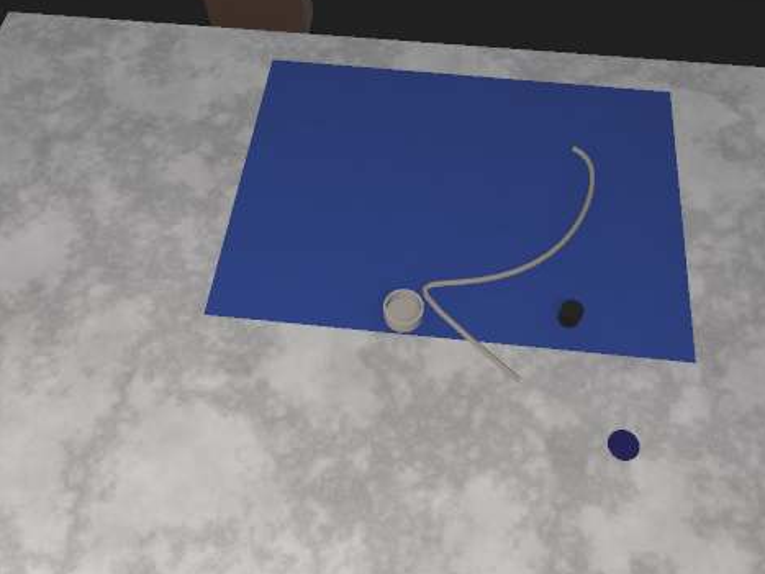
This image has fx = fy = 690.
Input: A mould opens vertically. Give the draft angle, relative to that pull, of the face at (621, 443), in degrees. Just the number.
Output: 90
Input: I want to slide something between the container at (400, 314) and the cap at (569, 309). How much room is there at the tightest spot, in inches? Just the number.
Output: 4
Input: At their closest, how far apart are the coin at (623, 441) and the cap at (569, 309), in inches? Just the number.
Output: 4
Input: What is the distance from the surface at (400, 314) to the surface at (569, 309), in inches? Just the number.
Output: 5
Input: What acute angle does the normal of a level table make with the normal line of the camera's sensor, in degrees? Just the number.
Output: 30
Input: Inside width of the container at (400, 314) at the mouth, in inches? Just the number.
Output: 1
